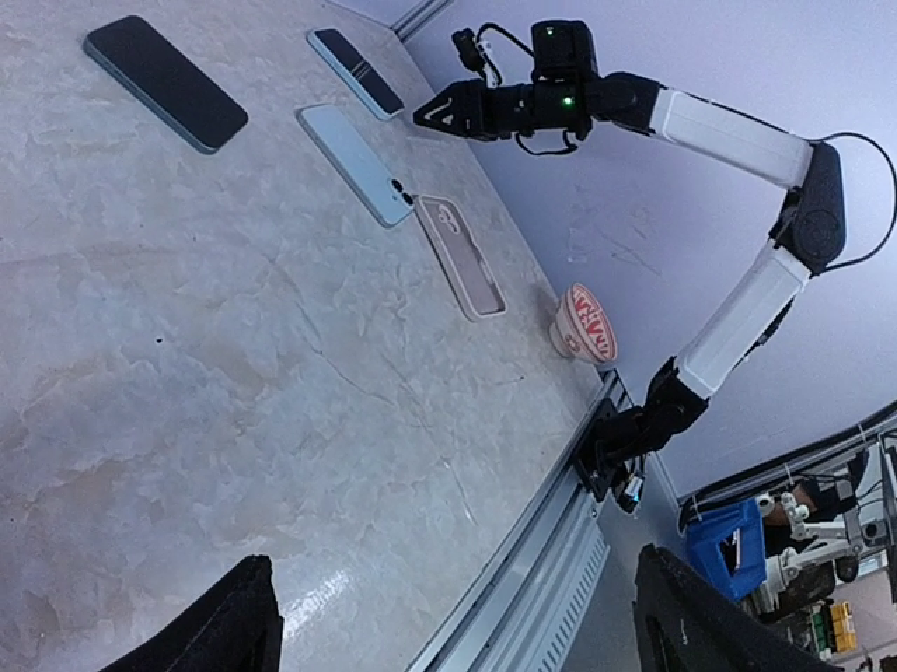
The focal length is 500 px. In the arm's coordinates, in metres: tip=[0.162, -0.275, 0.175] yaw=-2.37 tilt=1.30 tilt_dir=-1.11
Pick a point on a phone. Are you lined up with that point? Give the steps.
Phone: at (129, 49)
Where the gripper would land if lowered straight down: (180, 611)
Gap right in the image ≈ -0.187 m
Gap up in the image ≈ 0.323 m
Image right, in the arm's axes = (cos(yaw), sin(yaw)) = (cos(-2.37), sin(-2.37)) = (-0.717, -0.697)
Image up, in the arm's axes = (-sin(yaw), cos(yaw)) = (0.697, -0.717)
Move = gap right × image right + gap up × image up = -0.187 × (-0.717, -0.697) + 0.323 × (0.697, -0.717) = (0.359, -0.101) m
New position = tip + move = (0.162, -0.275) + (0.359, -0.101) = (0.521, -0.376) m
Distance to move = √(0.359² + (-0.101)²) = 0.373 m
Lined up (within 0.02 m)? 0.373 ≥ 0.02, so no
